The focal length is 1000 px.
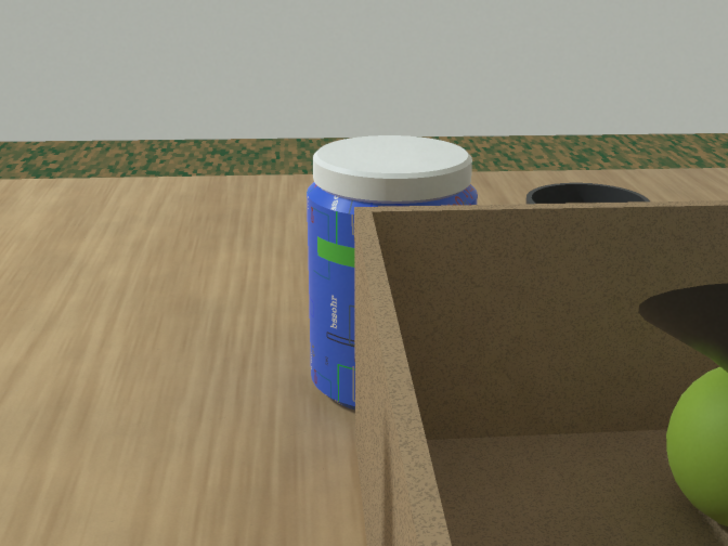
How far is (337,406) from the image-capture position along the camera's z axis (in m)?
0.522

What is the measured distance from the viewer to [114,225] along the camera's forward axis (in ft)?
2.618

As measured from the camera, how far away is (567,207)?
0.447m

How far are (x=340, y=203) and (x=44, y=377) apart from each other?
202mm

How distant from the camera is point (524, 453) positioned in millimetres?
472

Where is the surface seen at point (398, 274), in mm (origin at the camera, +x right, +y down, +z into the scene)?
(16, 1, 452)

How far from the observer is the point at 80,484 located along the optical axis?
0.456 meters

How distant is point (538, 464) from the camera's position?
0.463m

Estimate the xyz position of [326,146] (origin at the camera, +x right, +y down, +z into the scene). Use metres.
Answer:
(-0.019, -0.065, 0.513)

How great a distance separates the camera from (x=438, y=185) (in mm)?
473

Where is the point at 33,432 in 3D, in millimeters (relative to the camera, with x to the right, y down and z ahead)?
(-163, 79, 500)

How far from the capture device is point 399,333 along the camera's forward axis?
1.053 ft

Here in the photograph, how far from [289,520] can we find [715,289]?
8.80 inches

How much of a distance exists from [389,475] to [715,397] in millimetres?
169

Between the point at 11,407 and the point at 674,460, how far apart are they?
0.331m

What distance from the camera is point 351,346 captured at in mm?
499
